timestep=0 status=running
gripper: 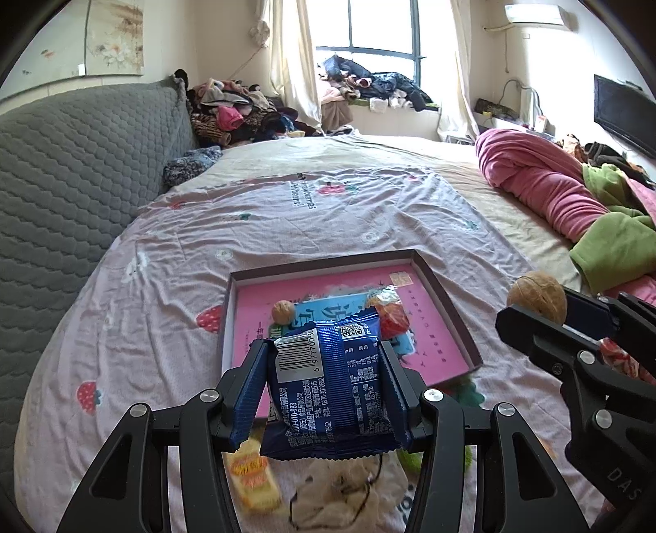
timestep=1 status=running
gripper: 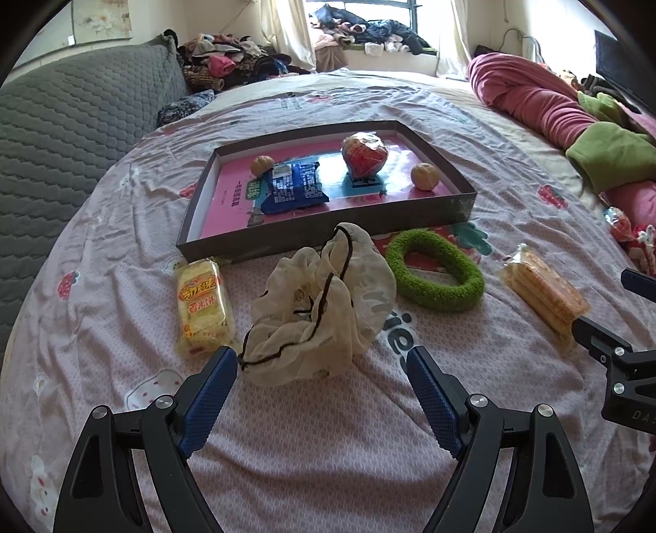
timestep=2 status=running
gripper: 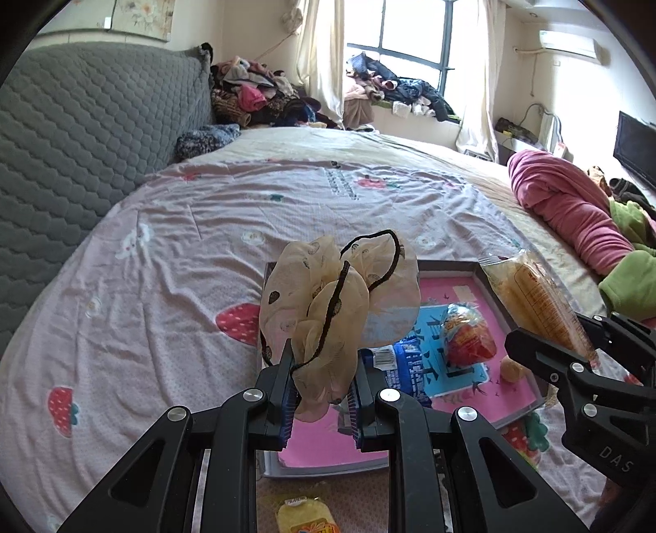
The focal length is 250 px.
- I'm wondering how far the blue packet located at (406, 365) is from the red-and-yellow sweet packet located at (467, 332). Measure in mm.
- It comes to 72 mm.
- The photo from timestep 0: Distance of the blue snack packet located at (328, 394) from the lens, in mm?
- Approximately 103 mm.
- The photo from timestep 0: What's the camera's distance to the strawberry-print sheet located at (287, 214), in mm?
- About 555 mm.
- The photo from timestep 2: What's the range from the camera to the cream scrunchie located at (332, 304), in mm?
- I'd say 94 mm.
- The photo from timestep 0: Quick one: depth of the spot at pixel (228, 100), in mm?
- 1351 mm from the camera.
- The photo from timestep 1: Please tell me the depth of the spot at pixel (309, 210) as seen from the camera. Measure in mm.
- It's roughly 256 mm from the lens.
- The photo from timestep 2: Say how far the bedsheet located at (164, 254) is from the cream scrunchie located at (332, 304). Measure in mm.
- It's about 342 mm.
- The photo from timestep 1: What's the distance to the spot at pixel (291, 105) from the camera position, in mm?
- I'd estimate 529 mm.
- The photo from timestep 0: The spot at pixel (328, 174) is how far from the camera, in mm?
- I'd estimate 754 mm.
